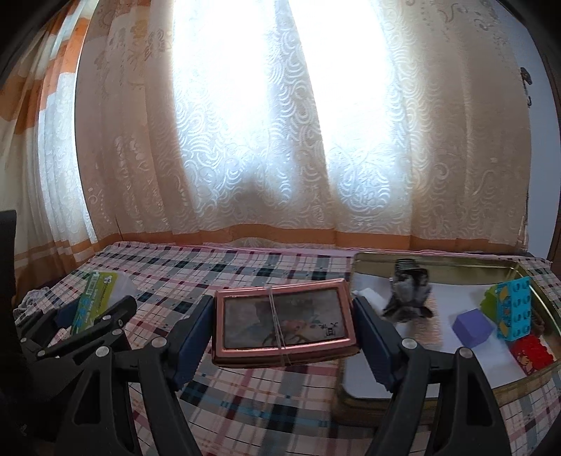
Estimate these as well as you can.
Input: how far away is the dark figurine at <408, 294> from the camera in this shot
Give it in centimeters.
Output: about 13.5 centimeters
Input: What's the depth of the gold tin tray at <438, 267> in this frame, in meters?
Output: about 0.239 meters
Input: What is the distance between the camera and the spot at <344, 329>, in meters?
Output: about 0.095 meters
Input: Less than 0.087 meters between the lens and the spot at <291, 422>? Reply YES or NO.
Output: NO
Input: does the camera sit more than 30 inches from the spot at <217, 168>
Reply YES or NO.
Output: NO
